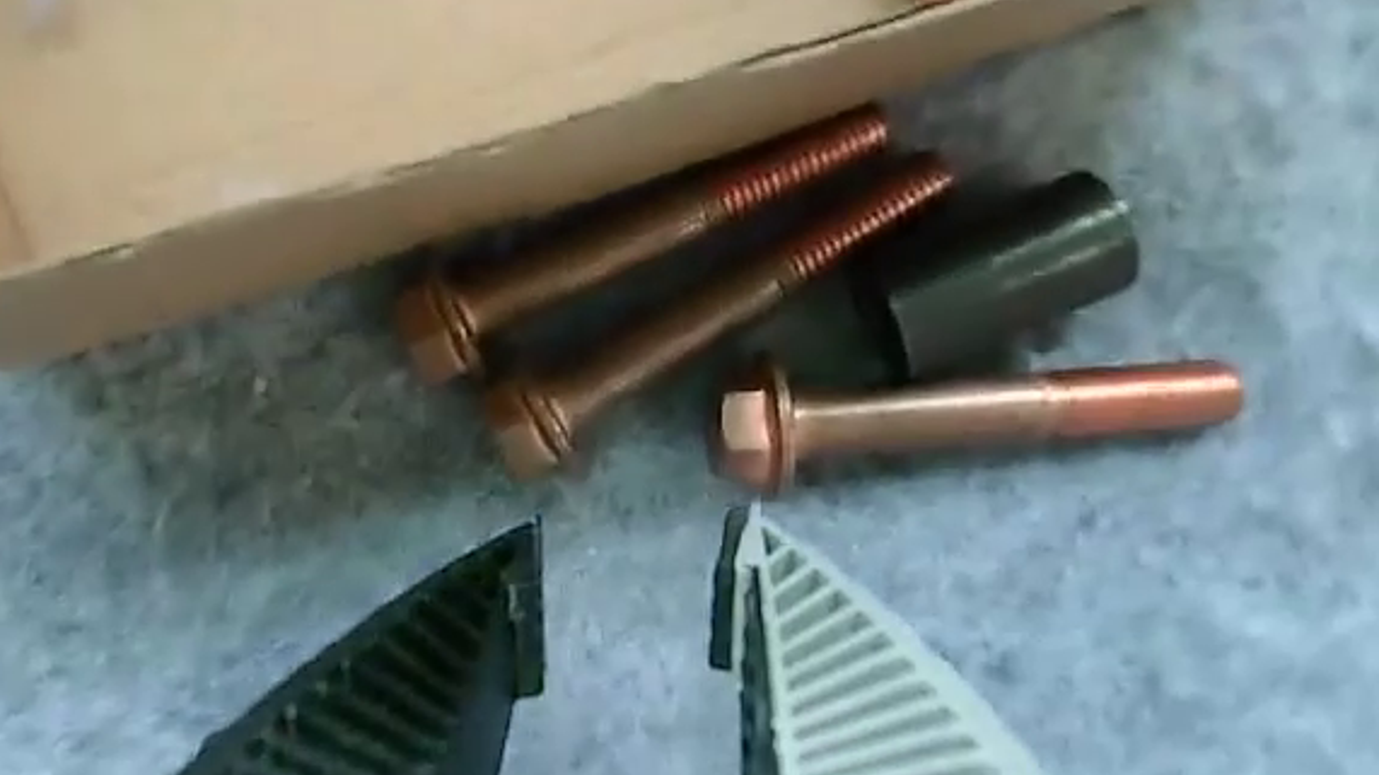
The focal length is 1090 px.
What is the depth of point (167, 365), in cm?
16.0
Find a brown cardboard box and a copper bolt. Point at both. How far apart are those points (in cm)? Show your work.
Brown cardboard box: pixel (175, 66), depth ≈ 15.8 cm
Copper bolt: pixel (776, 428), depth ≈ 14.7 cm
Difference across the image ≈ 10.0 cm
Depth difference = 15.8 - 14.7 = 1.1 cm
Distance = √(difference across the image² + depth difference²) = √(10.0² + 1.1²) = 10.1 cm
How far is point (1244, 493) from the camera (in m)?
0.156
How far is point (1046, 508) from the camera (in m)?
0.157
